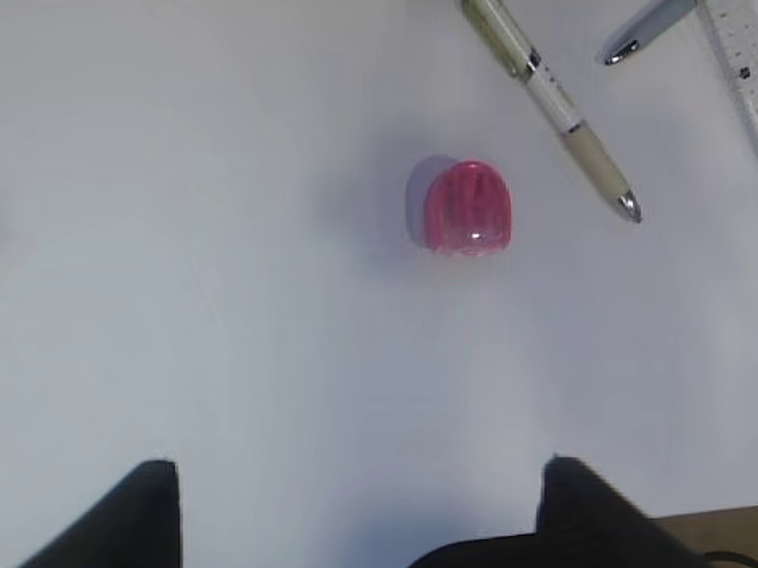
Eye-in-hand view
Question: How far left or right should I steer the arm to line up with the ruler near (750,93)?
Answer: right by 7.7 in

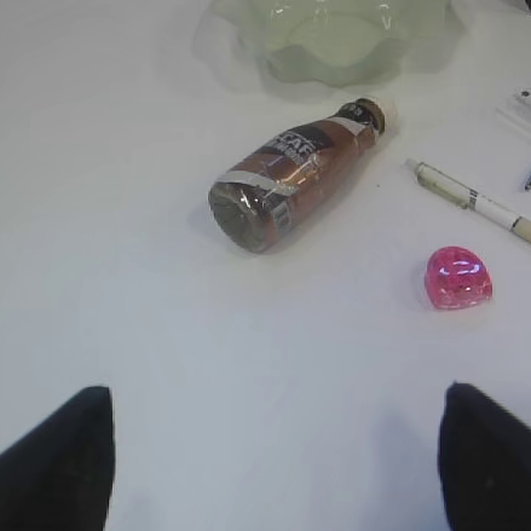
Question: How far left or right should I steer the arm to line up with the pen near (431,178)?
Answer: right by 4.7 in

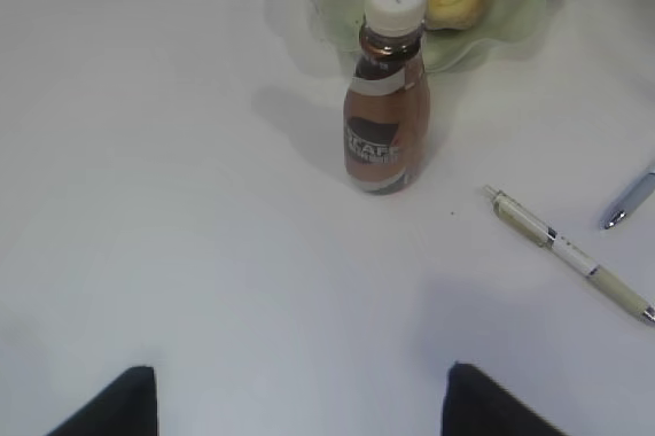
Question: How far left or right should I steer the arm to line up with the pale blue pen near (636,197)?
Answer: right by 9.5 in

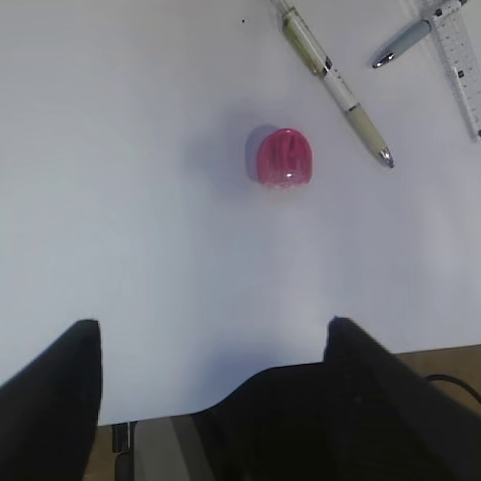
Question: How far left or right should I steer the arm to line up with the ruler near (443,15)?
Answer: right by 7.0 in

